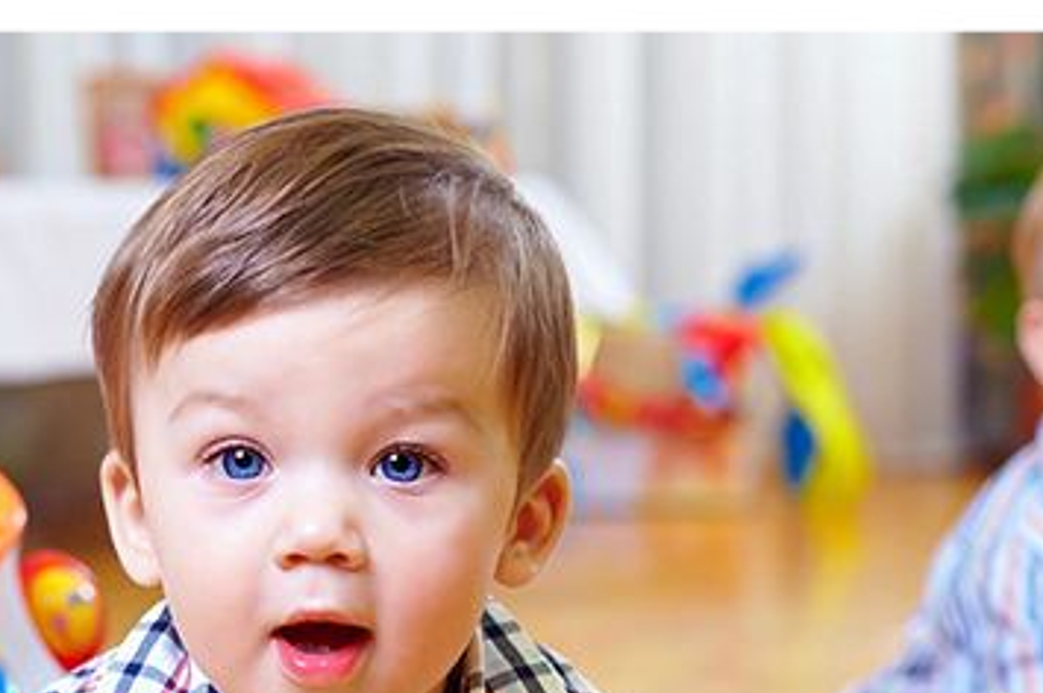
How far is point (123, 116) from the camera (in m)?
2.379
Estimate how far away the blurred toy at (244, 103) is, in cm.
209.6
